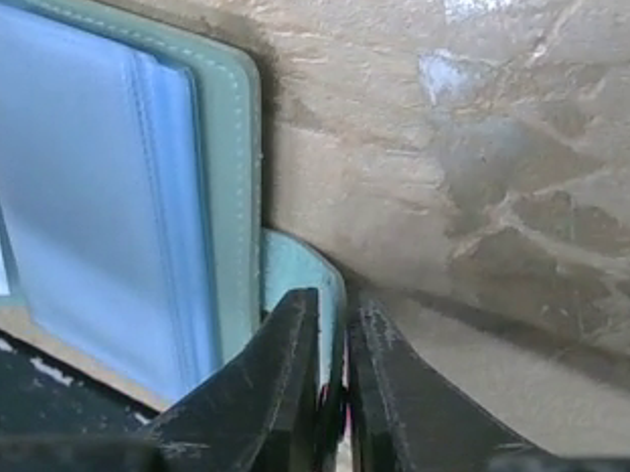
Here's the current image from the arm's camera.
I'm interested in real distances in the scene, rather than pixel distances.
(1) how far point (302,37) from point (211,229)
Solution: 1.9 inches
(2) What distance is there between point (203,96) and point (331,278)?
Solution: 1.7 inches
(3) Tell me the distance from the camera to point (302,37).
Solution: 5.5 inches
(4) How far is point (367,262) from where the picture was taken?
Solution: 6.2 inches
